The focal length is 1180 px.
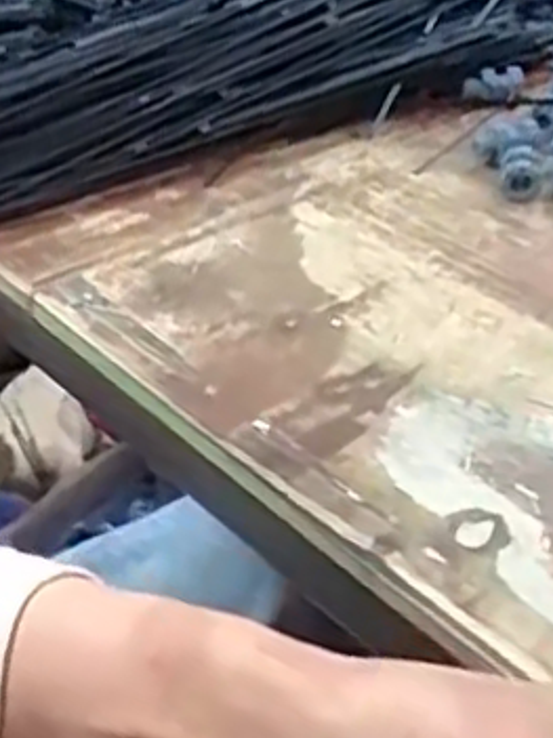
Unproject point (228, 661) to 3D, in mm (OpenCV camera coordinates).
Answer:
(-11, 67, 268)

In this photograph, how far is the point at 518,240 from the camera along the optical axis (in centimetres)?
63.7

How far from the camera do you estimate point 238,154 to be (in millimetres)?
729

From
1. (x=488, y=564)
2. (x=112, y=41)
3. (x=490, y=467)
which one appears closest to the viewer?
(x=488, y=564)

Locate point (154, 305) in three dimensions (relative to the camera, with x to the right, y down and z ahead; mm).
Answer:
(-62, -32, 592)

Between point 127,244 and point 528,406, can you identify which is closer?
point 528,406

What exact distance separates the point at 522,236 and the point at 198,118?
0.672ft

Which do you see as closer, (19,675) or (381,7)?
(19,675)

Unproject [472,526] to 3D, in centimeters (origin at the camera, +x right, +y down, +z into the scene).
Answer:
(7.5, 6.1, 45.6)

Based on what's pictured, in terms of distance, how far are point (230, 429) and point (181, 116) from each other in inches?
10.53

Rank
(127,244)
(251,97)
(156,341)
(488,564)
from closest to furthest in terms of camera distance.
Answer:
(488,564)
(156,341)
(127,244)
(251,97)

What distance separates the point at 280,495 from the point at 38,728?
0.194 meters

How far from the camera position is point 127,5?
877 mm

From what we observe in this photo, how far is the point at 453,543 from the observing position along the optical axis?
449 millimetres

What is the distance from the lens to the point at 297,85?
2.361 feet

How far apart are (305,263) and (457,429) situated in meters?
0.150

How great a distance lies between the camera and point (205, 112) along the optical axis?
706 millimetres

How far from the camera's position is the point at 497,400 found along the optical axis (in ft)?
1.723

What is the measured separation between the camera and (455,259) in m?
0.621

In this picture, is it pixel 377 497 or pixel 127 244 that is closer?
pixel 377 497

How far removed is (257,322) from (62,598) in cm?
28.5

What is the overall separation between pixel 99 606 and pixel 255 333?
11.09 inches

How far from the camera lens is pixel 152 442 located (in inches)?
21.47
